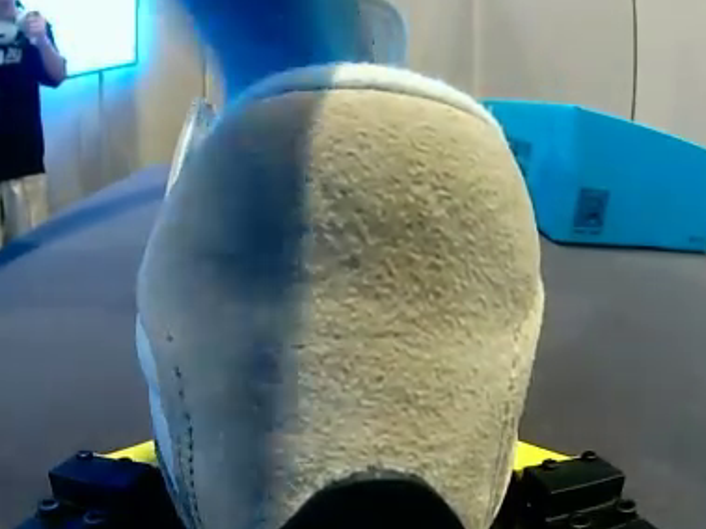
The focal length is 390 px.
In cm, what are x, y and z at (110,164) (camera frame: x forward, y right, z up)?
(176.7, -128.3, 55.9)

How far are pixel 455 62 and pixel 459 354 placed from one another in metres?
1.843

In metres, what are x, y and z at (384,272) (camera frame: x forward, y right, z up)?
(0.060, 0.005, -0.001)

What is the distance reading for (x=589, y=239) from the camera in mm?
363

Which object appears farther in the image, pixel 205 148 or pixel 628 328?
pixel 628 328

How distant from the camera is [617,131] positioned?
1.039ft

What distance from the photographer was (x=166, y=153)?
183.4cm

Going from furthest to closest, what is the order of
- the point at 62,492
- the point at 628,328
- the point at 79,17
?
1. the point at 79,17
2. the point at 628,328
3. the point at 62,492

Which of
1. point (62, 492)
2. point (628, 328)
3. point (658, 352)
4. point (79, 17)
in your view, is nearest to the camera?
point (62, 492)

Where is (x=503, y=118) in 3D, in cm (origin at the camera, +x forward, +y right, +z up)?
(46.2, 19.7, 19.3)

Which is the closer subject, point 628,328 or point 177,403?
point 177,403

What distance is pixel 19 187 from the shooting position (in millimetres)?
967

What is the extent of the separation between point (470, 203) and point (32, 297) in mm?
322

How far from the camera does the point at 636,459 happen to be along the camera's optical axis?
0.389 ft

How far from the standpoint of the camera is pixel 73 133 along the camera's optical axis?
5.295 ft

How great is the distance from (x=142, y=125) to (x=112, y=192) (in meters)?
1.488

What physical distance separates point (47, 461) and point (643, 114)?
225.3 centimetres

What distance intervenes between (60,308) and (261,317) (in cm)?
25.3

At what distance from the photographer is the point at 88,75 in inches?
59.59

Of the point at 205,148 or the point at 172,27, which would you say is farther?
the point at 172,27

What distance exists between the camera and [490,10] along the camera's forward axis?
1.462 metres

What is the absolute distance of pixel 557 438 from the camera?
13.6 centimetres

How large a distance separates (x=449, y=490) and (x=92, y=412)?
158mm
